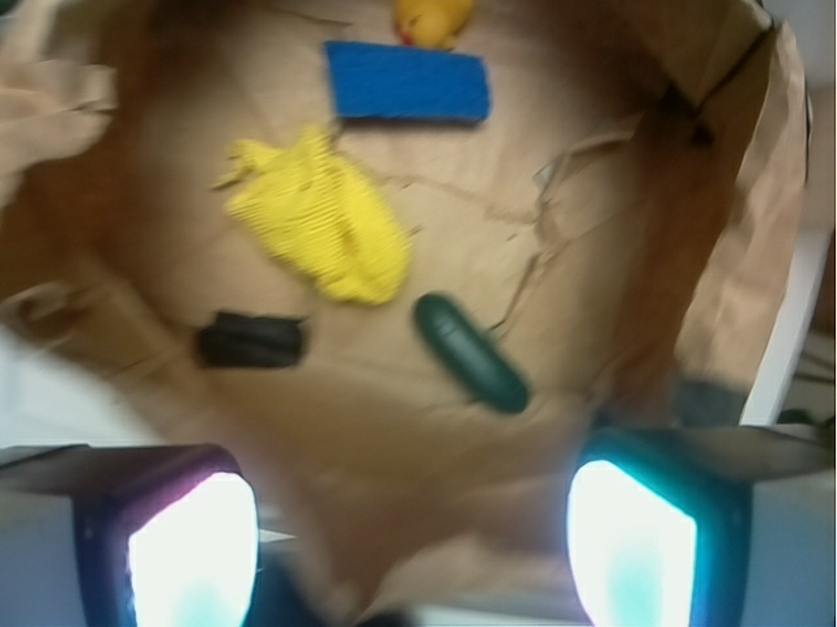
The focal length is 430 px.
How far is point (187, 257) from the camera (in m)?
0.205
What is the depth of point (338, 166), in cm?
16.6
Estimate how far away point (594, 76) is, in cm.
19.6
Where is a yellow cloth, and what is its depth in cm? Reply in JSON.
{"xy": [318, 214], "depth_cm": 16.7}
